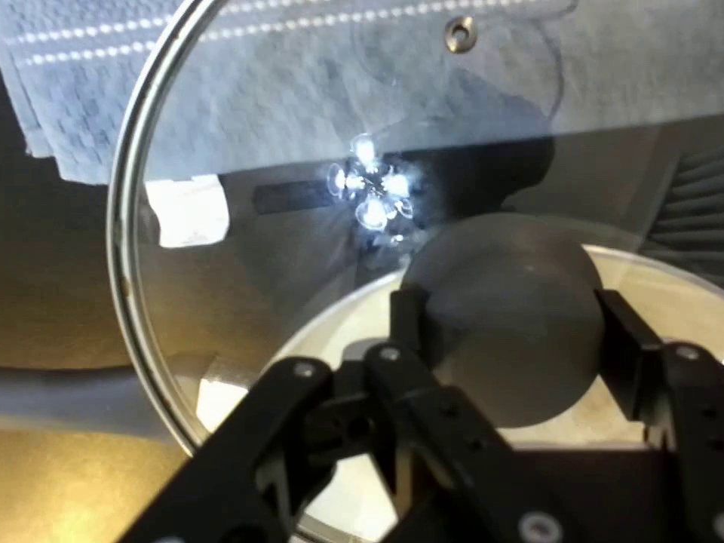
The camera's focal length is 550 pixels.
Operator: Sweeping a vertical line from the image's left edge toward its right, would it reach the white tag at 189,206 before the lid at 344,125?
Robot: yes
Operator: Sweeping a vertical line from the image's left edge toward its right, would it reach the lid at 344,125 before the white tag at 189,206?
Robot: no
